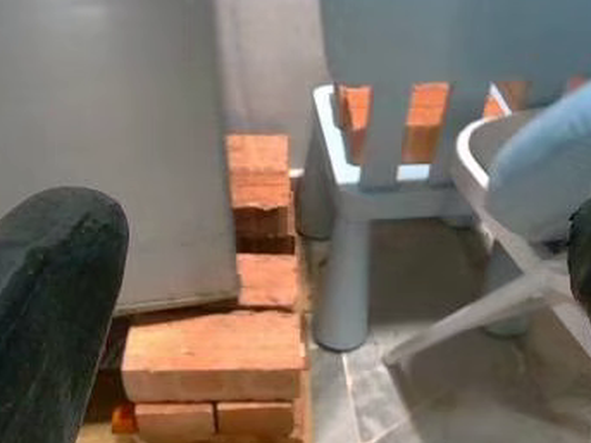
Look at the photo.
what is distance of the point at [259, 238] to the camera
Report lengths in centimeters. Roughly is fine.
The depth is 102 centimeters.

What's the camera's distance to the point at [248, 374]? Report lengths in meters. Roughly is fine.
Estimated at 0.80 meters.

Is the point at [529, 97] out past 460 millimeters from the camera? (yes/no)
yes

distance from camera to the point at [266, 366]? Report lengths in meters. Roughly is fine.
The depth is 0.80 meters.

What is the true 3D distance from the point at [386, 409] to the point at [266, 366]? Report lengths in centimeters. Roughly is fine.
It comes to 25 centimeters.

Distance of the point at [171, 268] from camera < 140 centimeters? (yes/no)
yes

